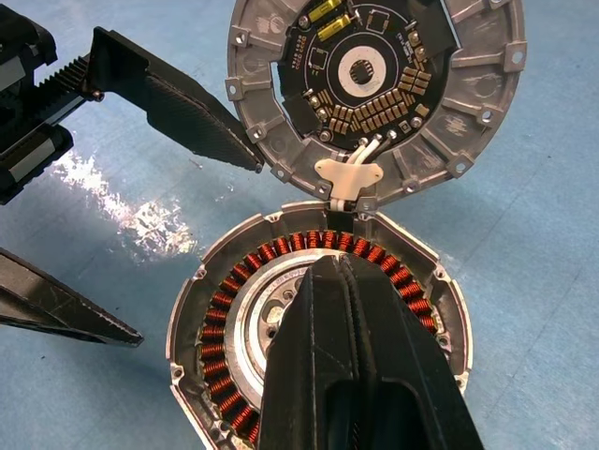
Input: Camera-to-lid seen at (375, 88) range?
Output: 126 mm
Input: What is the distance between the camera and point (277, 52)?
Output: 128 mm
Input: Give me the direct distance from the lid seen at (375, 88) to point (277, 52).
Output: 36 mm
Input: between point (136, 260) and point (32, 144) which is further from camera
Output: point (136, 260)
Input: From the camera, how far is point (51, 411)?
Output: 149 mm
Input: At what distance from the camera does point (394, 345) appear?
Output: 64 mm
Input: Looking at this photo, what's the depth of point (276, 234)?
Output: 140 mm
